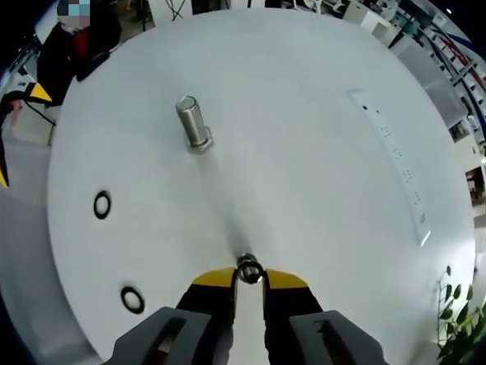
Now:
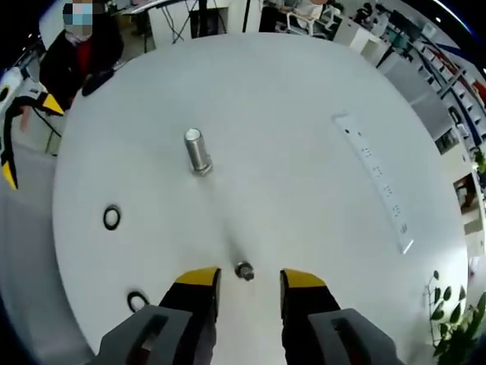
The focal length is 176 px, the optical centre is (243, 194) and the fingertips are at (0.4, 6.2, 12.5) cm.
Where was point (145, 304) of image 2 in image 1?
[140, 301]
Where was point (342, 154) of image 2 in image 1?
[360, 132]
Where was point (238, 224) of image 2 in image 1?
[242, 207]
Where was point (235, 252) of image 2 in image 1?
[237, 240]
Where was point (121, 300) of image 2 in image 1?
[115, 296]
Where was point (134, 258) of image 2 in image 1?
[127, 250]
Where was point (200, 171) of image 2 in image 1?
[198, 146]
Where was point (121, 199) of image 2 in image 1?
[112, 184]
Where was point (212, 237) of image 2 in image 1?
[211, 224]
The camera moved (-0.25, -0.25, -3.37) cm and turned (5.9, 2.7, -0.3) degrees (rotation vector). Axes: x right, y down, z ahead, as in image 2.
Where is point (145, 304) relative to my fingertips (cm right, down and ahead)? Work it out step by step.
In image 1: (140, 301)
Lens distortion: too large to triangulate
Estimated depth ≈ 15.9 cm
Right of the camera ≈ -11.9 cm
Down from the camera ≈ 13.4 cm
Offset = (right, down, depth) - fingertips = (-11.9, 13.4, 15.9) - (0.4, 6.2, 12.5) = (-12.3, 7.2, 3.4) cm
Between the fingers? no
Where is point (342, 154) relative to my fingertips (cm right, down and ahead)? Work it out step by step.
In image 1: (360, 132)
Lens distortion: too large to triangulate
Estimated depth ≈ 25.5 cm
Right of the camera ≈ 16.5 cm
Down from the camera ≈ -6.6 cm
Offset = (right, down, depth) - fingertips = (16.5, -6.6, 25.5) - (0.4, 6.2, 12.5) = (16.1, -12.8, 13.0) cm
Between the fingers? no
